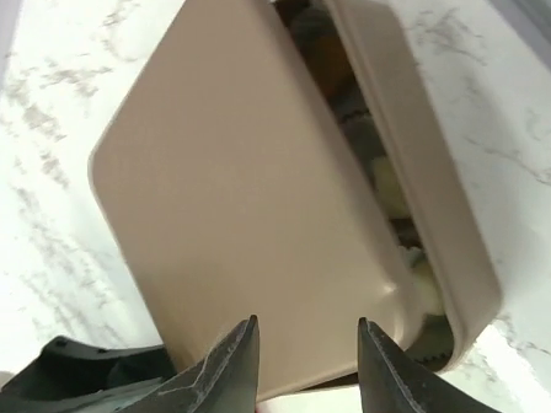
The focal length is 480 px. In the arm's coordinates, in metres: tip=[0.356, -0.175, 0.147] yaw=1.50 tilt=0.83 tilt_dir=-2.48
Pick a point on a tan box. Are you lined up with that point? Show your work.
Tan box: at (274, 180)
Going straight down, the gripper lands at: (386, 285)
Error right in the image: about -0.056 m
Error up in the image: about 0.038 m
Image right, in the arm's axes = (cos(yaw), sin(yaw)) = (cos(1.50), sin(1.50)) = (0.071, 0.997)
Image up, in the arm's axes = (-sin(yaw), cos(yaw)) = (-0.997, 0.071)
Move = error right * image right + error up * image up = -0.056 * (0.071, 0.997) + 0.038 * (-0.997, 0.071) = (-0.042, -0.053) m
Target = tip + move = (0.356, -0.175) + (-0.042, -0.053) = (0.314, -0.228) m
Length of the move = sqrt((-0.042)^2 + (-0.053)^2) = 0.068 m
Lined up (within 0.02 m)? 0.068 >= 0.02, so no
